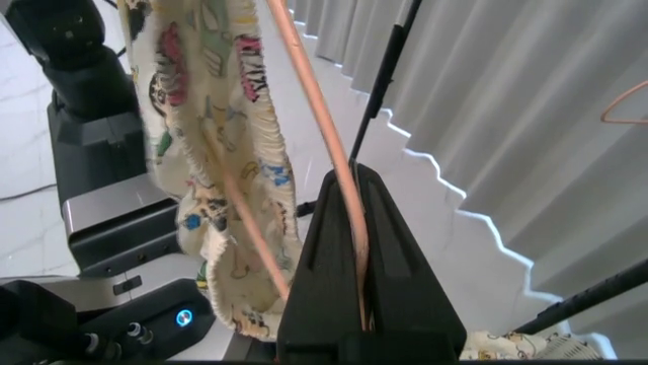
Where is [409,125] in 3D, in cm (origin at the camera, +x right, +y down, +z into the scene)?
(46.6, -30.1, 171.7)

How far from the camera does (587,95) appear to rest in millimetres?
1009

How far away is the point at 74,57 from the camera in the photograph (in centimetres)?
39.8

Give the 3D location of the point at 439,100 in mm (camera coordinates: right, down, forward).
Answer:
(541, -371, 1479)

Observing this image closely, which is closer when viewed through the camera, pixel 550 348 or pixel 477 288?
pixel 550 348

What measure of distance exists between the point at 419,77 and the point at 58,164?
4.912 feet

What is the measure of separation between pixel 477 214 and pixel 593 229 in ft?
1.452

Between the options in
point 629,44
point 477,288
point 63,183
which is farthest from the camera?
point 477,288

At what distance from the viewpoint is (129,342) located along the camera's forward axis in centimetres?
31.0

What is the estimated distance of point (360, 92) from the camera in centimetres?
193.8

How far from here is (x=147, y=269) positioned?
1.137ft

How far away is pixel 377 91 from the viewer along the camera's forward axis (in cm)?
98.3

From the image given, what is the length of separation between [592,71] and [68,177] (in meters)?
1.319

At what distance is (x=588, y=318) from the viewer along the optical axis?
1.123 metres

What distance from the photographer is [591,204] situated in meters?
1.075

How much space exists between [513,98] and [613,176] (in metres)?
0.409

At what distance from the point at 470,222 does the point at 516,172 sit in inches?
11.64

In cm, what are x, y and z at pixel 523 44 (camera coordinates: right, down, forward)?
(70.7, -48.1, 112.1)

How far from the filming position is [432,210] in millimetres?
1462

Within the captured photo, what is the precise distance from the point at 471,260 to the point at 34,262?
1487 mm

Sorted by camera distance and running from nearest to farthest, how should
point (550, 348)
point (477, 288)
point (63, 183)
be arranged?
point (63, 183) → point (550, 348) → point (477, 288)

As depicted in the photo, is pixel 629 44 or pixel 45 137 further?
pixel 45 137

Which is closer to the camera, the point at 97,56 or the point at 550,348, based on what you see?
the point at 97,56
